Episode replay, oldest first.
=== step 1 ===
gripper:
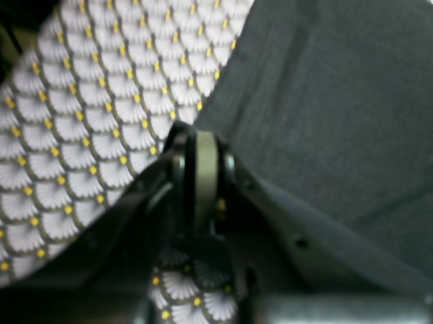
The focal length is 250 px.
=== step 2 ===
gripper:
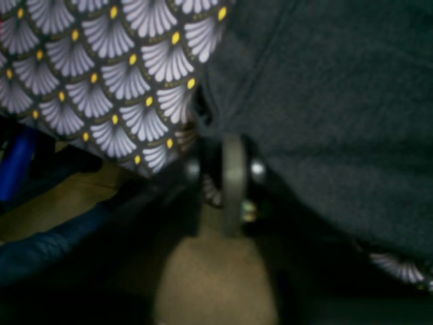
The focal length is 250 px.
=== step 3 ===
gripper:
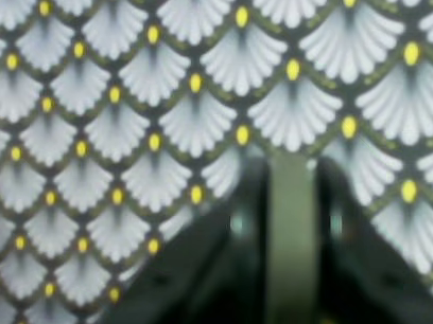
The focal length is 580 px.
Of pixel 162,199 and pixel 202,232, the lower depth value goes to pixel 202,232.
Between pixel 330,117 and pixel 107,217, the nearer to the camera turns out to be pixel 330,117.
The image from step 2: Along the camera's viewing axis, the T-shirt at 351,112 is five inches out.
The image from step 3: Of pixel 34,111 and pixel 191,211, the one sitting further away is pixel 34,111.
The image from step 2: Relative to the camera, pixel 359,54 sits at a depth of five inches.
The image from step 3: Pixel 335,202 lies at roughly four inches from the camera.
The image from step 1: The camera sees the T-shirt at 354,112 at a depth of ten inches.
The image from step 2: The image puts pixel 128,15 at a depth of six inches.
